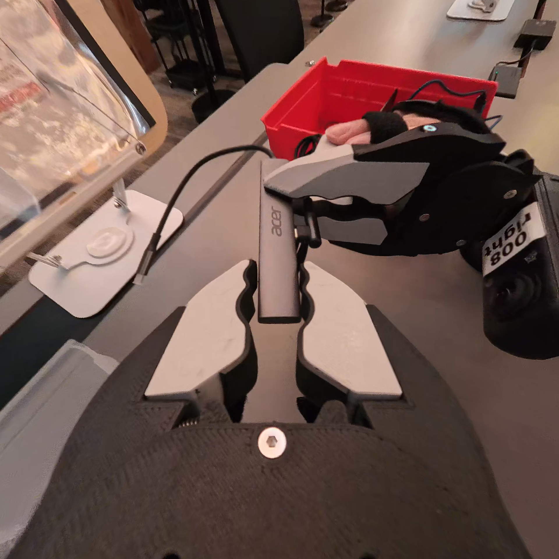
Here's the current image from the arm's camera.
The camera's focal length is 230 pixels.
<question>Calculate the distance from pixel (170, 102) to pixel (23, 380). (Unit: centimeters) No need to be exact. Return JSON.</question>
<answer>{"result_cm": 251}</answer>
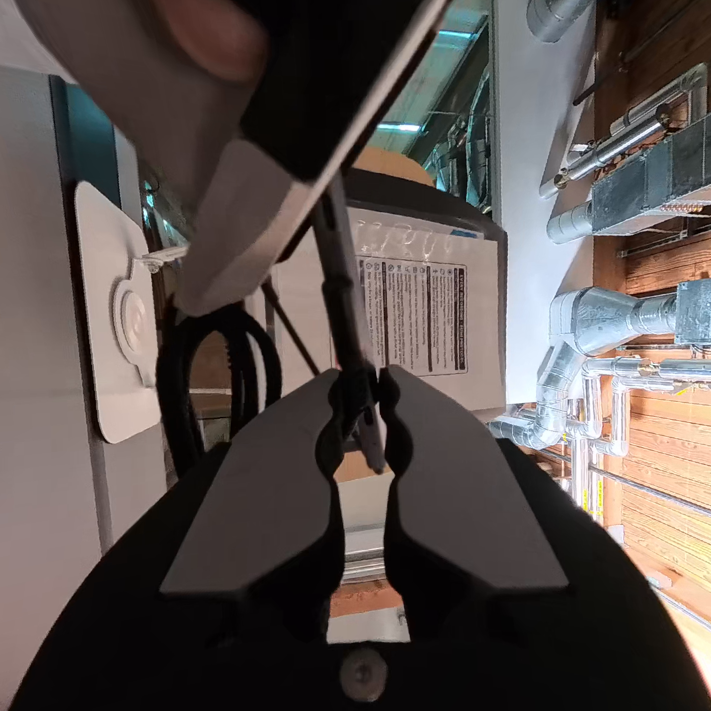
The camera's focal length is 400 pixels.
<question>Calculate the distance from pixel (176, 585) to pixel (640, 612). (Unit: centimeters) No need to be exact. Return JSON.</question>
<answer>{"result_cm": 7}</answer>
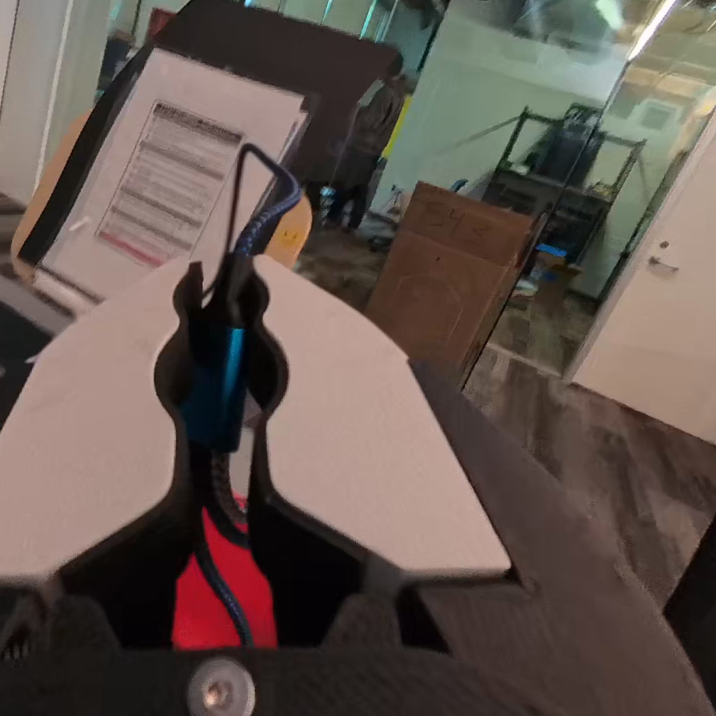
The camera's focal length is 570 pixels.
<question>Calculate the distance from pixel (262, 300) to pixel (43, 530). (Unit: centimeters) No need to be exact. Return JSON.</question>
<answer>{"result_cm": 6}</answer>
